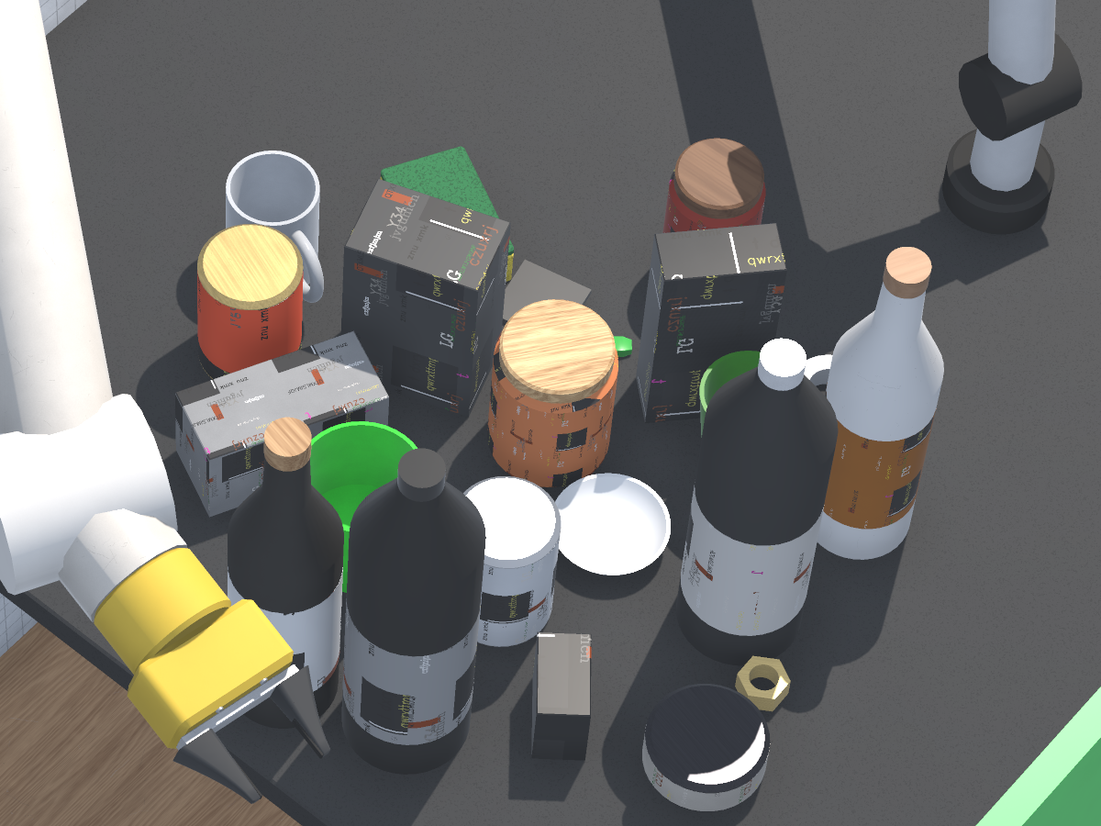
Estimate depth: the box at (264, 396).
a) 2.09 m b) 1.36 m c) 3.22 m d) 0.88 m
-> c)
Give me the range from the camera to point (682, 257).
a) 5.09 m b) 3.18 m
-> b)
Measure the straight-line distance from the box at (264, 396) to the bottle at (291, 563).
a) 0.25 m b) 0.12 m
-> a)
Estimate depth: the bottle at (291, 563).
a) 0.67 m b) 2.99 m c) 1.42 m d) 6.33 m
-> b)
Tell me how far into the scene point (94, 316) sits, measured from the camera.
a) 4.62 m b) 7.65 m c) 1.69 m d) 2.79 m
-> d)
